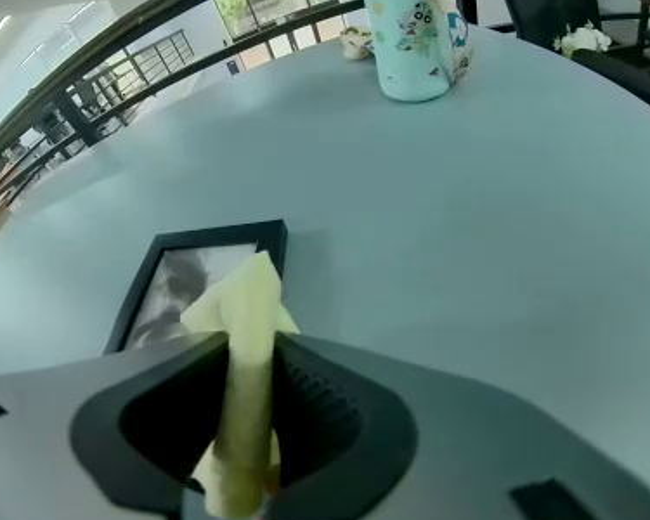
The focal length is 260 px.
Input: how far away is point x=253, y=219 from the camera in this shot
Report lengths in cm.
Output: About 19.1 centimeters
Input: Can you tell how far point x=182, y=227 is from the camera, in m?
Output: About 0.200 meters
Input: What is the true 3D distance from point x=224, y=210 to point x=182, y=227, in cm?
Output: About 4.1 centimeters
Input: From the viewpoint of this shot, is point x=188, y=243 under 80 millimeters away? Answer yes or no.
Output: No
